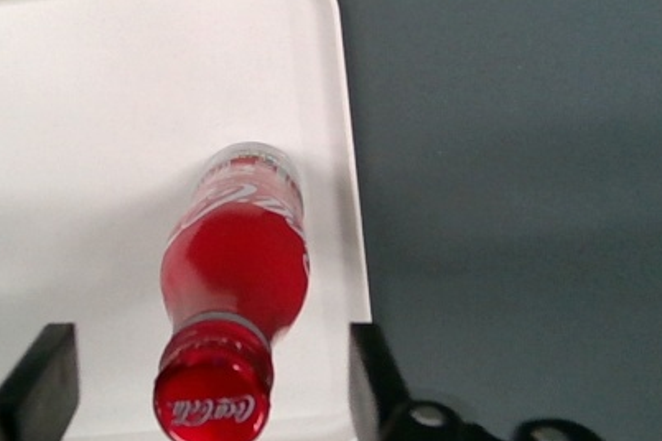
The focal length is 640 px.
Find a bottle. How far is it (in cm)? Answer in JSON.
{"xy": [234, 269], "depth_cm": 19.3}
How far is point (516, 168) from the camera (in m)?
0.322
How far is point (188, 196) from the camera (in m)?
0.328
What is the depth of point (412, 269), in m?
0.333
